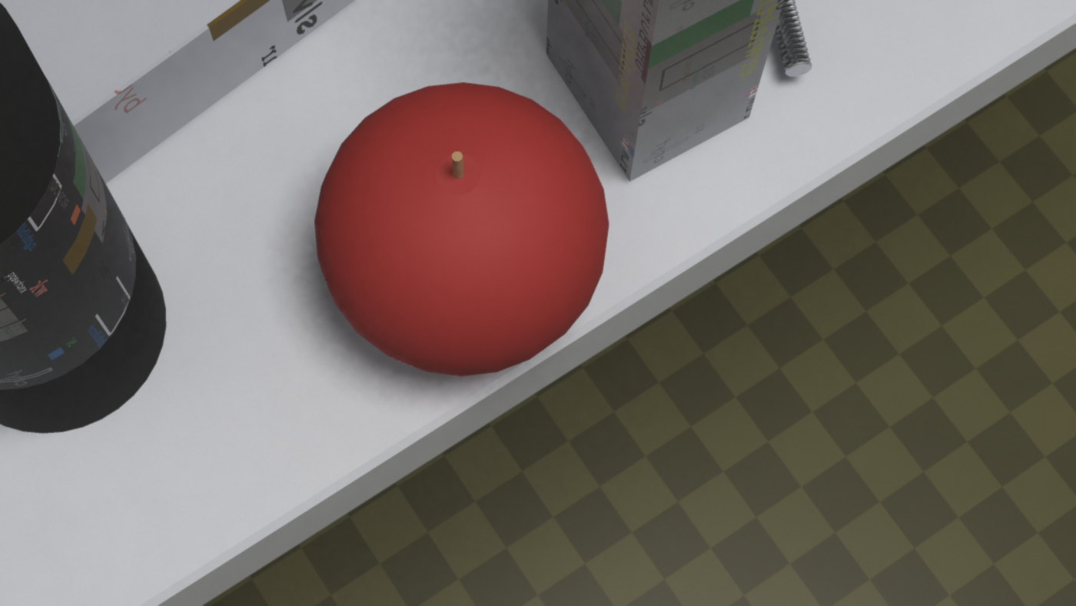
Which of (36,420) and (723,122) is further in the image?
(723,122)

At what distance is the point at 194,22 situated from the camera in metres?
0.45

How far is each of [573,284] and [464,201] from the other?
0.116ft

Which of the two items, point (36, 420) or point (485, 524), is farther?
point (485, 524)

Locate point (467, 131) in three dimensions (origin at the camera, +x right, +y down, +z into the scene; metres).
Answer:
(-0.017, -0.041, 0.406)

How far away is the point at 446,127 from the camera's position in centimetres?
40.7

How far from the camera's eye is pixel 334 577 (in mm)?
1048

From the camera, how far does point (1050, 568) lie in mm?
1057

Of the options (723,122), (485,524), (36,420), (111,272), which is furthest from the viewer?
(485,524)

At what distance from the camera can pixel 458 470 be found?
3.518 feet

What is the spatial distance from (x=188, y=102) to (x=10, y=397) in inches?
3.95

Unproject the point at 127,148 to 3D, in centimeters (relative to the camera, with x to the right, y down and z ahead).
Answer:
(-11.3, -4.2, 46.6)

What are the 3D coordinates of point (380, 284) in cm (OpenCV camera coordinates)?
(-3.8, -0.4, 40.5)

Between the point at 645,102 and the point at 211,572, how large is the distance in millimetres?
164

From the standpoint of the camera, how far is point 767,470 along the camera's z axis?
1075 millimetres

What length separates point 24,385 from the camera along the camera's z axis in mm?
410

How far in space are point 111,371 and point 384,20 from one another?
0.436 ft

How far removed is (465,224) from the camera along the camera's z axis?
15.68 inches

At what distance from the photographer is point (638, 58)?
41.4cm

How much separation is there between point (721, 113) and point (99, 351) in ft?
0.58

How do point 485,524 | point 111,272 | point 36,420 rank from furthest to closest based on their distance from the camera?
point 485,524
point 36,420
point 111,272

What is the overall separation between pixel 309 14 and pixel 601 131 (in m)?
0.09

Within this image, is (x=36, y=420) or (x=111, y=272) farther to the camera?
(x=36, y=420)
